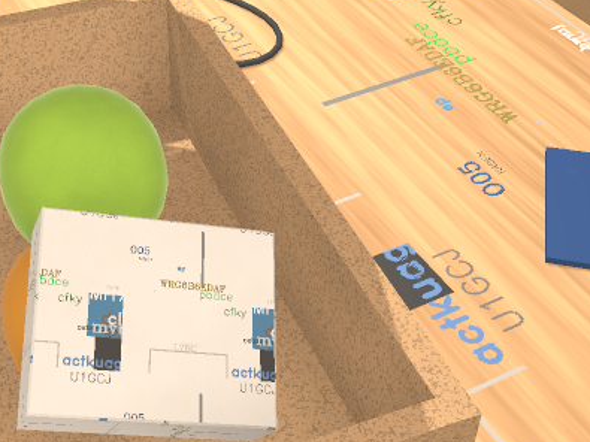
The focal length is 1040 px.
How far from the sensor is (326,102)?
59.5 centimetres

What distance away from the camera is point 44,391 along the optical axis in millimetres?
332

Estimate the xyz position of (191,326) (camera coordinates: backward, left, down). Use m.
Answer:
(-0.358, 0.036, 0.036)

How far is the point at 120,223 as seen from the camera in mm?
361

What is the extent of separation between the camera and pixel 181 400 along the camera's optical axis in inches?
13.68

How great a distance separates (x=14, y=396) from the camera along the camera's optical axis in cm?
42.8

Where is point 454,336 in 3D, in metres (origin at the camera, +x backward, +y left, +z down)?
(-0.468, -0.070, 0.051)

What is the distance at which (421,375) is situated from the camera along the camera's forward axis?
354 millimetres

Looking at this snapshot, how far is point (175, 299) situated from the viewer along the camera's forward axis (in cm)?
35.9

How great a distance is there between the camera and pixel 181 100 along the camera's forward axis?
1.824ft

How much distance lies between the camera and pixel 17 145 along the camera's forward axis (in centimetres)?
44.1
